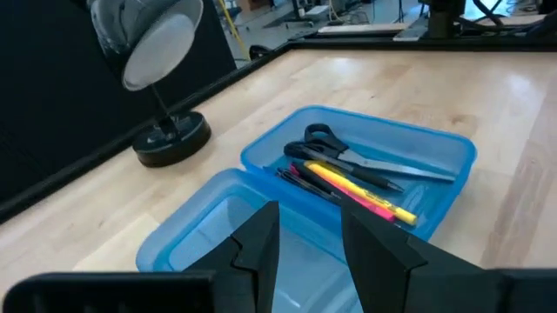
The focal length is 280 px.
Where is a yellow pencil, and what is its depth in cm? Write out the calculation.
Position in the image: (319, 169)
Edges: (307, 161), (415, 222)
Span in the image = √((415 − 307)² + (222 − 161)²) = 124 px
Real span ≈ 12.9 cm
Depth = focal length × real span / span in the image = 280 × 12.9 / 124 = 29.1 cm
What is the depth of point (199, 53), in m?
2.345
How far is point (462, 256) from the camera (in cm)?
21.2
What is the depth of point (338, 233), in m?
0.230
